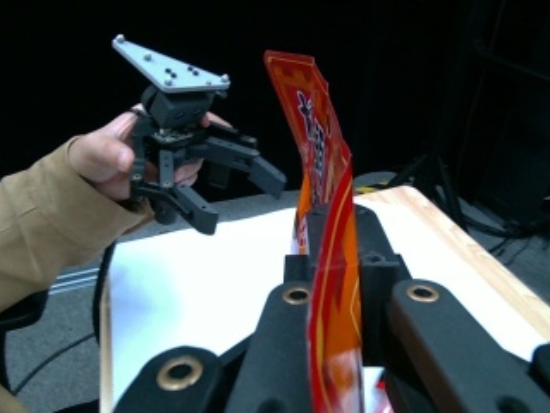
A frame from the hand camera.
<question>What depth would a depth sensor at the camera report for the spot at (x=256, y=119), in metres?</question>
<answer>roughly 1.38 m</answer>
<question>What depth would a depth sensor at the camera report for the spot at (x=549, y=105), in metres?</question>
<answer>roughly 1.32 m</answer>
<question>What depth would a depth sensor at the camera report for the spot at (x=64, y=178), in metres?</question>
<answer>roughly 0.37 m</answer>
